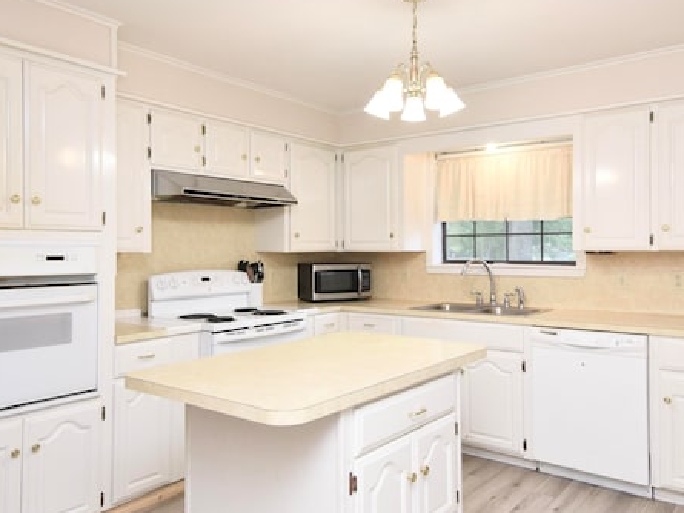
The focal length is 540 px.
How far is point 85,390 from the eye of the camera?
270cm

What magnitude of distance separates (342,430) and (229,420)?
0.46 meters

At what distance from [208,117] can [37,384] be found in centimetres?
187

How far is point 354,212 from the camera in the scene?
4465mm

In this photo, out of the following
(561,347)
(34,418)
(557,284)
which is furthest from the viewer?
(557,284)

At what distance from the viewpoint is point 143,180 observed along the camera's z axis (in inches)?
127

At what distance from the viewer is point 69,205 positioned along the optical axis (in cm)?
268

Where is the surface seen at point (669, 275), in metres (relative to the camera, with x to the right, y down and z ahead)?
(2.02, 0.12, 3.20)

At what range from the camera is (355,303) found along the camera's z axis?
4260 mm

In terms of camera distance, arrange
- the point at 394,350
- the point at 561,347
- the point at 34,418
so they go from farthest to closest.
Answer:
1. the point at 561,347
2. the point at 34,418
3. the point at 394,350

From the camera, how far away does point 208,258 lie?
3975mm

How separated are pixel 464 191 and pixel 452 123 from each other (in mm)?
536

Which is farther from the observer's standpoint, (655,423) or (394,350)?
(655,423)

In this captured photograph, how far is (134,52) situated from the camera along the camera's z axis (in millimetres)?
3249

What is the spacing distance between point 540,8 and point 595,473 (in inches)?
97.9

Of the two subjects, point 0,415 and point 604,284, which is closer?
point 0,415

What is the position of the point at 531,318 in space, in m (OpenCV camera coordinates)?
(1.14, 0.37, 3.18)

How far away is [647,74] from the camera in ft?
10.0

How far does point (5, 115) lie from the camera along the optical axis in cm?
248

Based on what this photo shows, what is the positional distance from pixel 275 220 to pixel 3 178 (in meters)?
1.97

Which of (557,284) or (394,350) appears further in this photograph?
(557,284)

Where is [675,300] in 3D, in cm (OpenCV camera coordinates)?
(205, 27, 318)

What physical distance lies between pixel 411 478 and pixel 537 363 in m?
1.57
